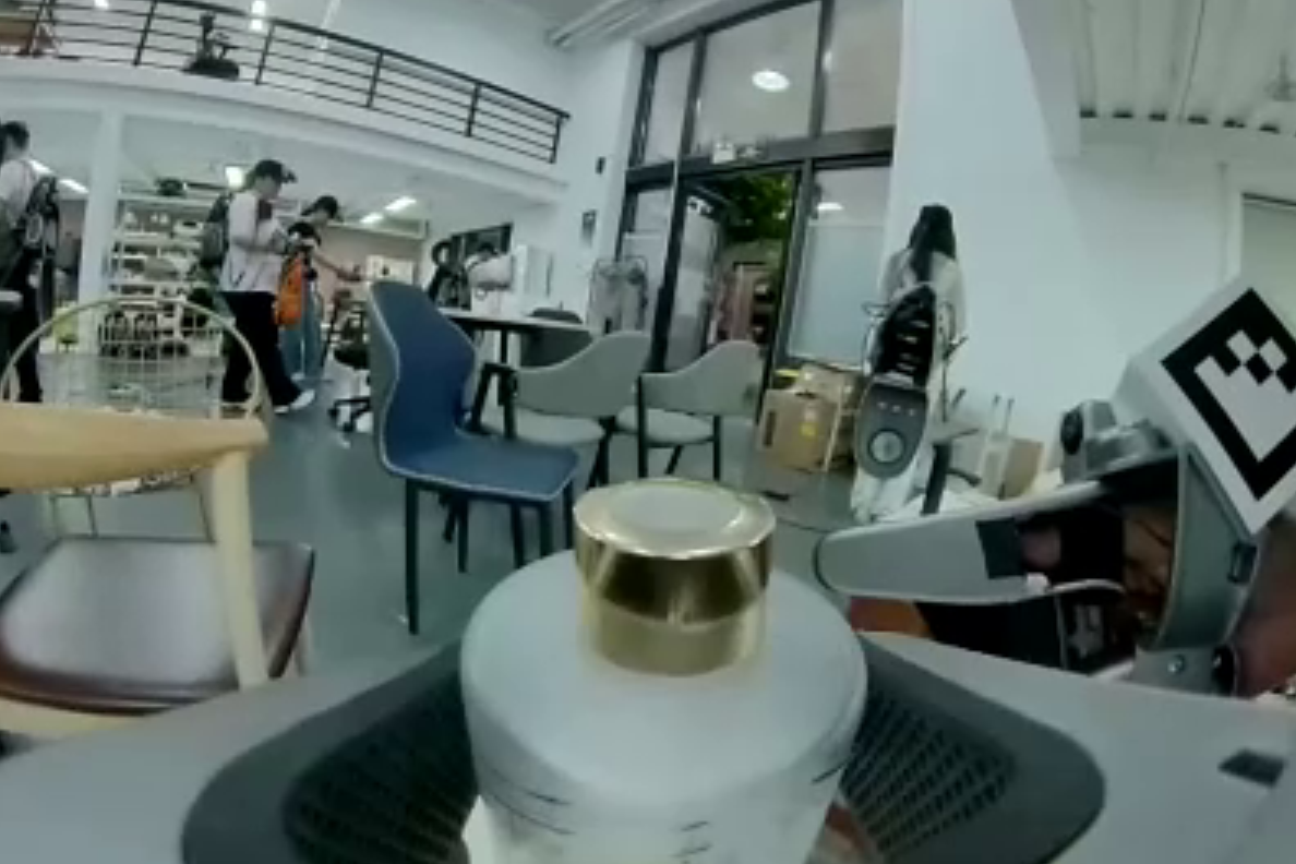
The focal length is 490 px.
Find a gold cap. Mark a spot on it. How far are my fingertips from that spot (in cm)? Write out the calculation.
Where the fingertips would meet: pixel (697, 637), depth ≈ 11.0 cm
Gold cap: pixel (672, 571), depth ≈ 5.7 cm
Ahead = object depth - fingertip depth = 5.7 - 11.0 = -5.3 cm
Right of the fingertips ≈ -0.7 cm
Down from the fingertips ≈ -3.4 cm
Straight-line distance = √(ahead² + right² + down²) = √((-5.3)² + (-0.7)² + (-3.4)²) = 6.3 cm
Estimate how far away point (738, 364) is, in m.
1.720
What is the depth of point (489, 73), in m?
5.101
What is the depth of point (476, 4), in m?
4.744
